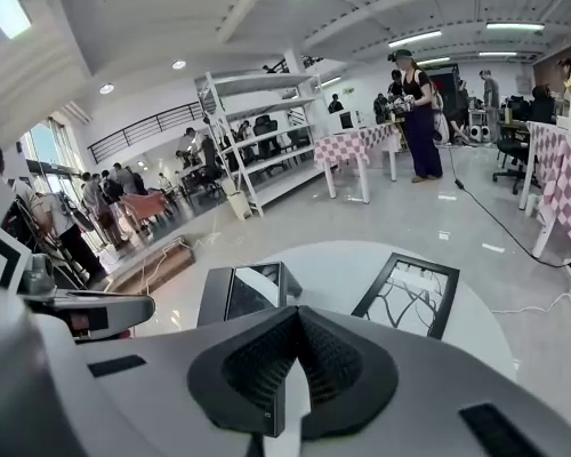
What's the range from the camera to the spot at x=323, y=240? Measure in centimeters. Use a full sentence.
The distance from the camera to the spot at x=323, y=240 is 149 centimeters.
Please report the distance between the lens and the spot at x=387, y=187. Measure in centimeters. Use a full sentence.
The estimated depth of the spot at x=387, y=187 from the camera is 192 centimeters.
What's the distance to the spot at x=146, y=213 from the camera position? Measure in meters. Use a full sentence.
The camera is separated from the spot at x=146, y=213 by 2.75 meters.
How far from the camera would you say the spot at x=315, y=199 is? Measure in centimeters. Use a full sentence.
The spot at x=315, y=199 has a depth from the camera of 230 centimeters.
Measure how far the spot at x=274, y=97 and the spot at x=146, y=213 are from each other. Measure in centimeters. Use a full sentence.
Measured point to point, the spot at x=274, y=97 and the spot at x=146, y=213 are 453 centimeters apart.
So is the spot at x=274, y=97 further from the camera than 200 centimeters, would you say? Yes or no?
yes
